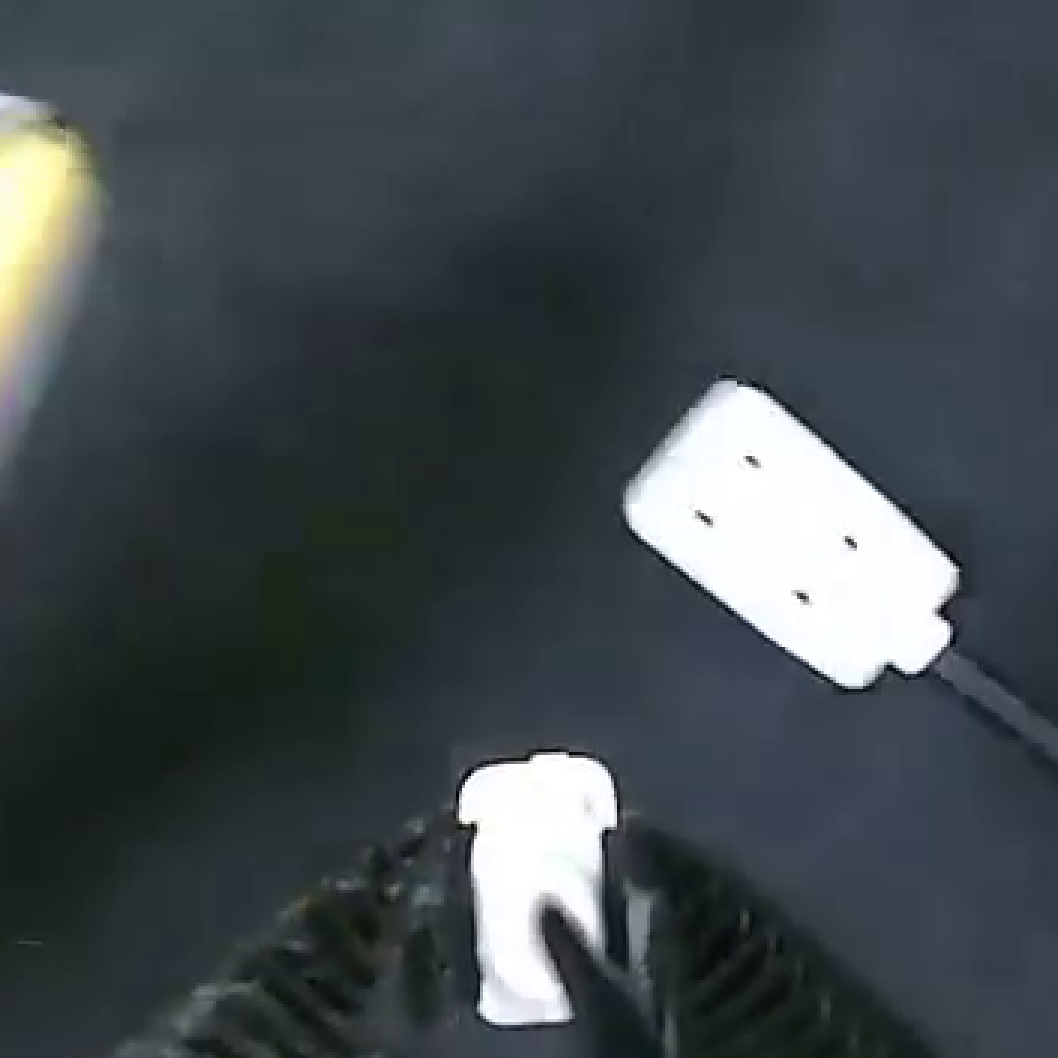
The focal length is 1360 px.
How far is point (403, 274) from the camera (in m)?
0.230
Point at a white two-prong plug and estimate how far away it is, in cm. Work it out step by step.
Pixel: (540, 840)
Opposite edges: (471, 894), (602, 884)
Size in the image = sqrt((602 - 471)^2 + (894 - 884)^2) = 131 px
Real size: about 1.2 cm
Distance from the camera = focal length * real size / size in the image = 1360 * 1.2 / 131 = 12.5 cm
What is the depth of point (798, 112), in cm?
22.4
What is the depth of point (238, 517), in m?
0.240
